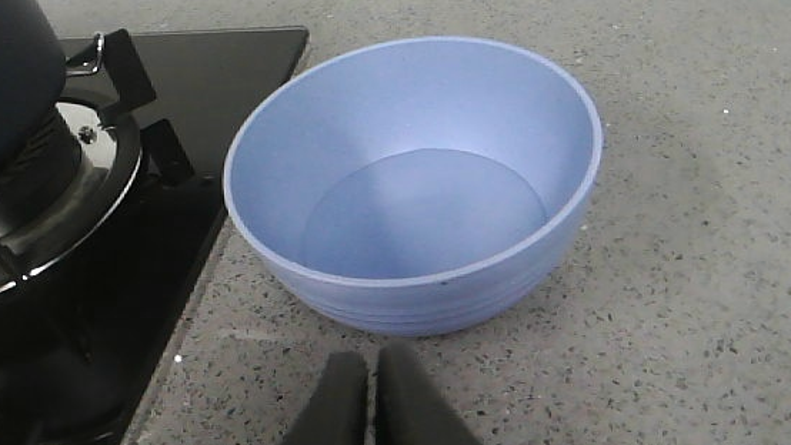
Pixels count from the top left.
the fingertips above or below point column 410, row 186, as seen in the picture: Below.
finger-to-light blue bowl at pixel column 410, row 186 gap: 0.233m.
